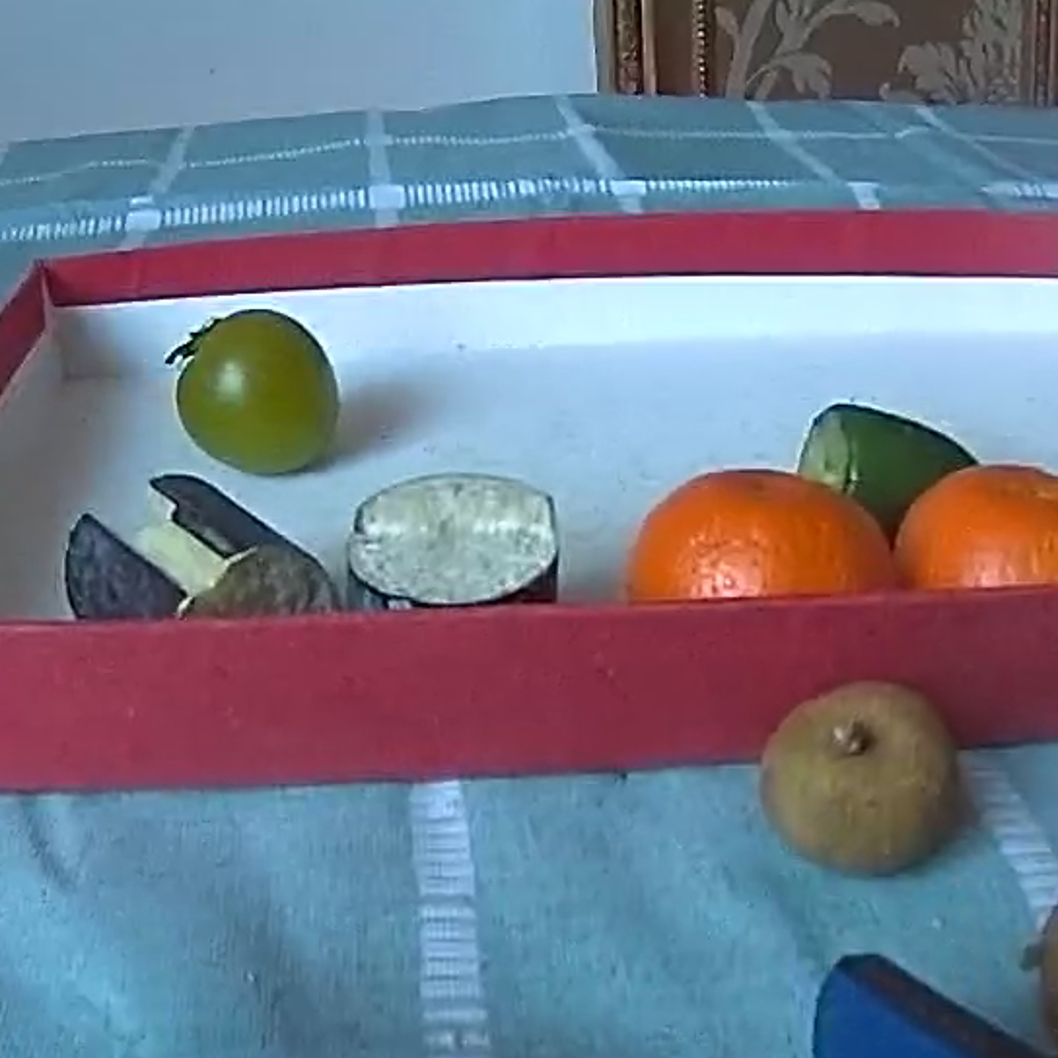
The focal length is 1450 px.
The red tray located at column 596, row 362, compared to the green tomato located at column 261, row 405, appears on the right side in the image.
Carrying the green tomato located at column 261, row 405 to the brown fruit located at column 856, row 765 means a horizontal move to the right in the frame.
Pushing the brown fruit located at column 856, row 765 to the green tomato located at column 261, row 405 moves it, in depth from the camera, farther
The vertical direction in the picture that takes the brown fruit located at column 856, row 765 to the green tomato located at column 261, row 405 is up.
